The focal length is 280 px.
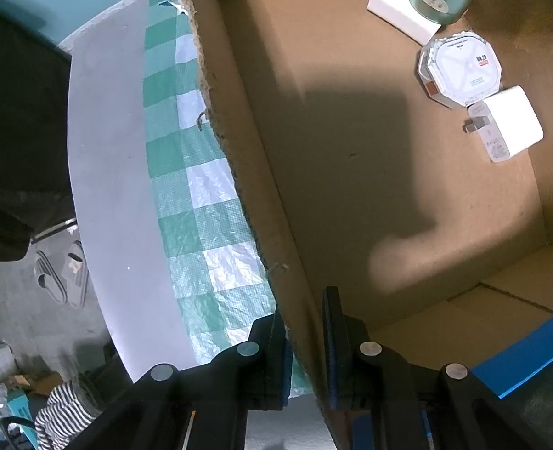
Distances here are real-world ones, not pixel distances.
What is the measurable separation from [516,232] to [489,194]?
0.145 ft

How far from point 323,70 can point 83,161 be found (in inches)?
8.37

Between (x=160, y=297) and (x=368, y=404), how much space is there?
17.7 cm

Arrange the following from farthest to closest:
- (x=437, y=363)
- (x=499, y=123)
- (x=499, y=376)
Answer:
(x=499, y=123) → (x=437, y=363) → (x=499, y=376)

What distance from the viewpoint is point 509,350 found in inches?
3.41

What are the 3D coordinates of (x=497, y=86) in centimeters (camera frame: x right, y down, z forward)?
(15.9, -10.3, 14.0)

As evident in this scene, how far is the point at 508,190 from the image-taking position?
168 mm

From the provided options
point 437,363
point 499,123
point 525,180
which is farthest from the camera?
point 525,180

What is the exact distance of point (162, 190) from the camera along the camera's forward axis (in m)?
0.20

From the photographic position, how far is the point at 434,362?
4.35 inches

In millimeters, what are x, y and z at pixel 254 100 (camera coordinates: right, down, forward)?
(-17, -87, 185)

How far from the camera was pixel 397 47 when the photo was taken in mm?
173

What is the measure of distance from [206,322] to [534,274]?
0.24 meters

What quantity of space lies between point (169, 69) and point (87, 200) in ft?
0.42

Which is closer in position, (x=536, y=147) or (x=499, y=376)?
(x=499, y=376)

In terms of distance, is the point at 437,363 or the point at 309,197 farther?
the point at 309,197

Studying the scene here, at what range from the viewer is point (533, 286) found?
0.397ft

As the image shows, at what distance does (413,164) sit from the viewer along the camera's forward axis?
0.18 m

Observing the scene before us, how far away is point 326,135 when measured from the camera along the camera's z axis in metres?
0.18

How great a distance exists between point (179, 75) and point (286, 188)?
127mm

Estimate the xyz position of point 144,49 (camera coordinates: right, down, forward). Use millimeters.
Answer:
(-121, -152, 194)

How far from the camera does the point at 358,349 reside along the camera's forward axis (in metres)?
0.07
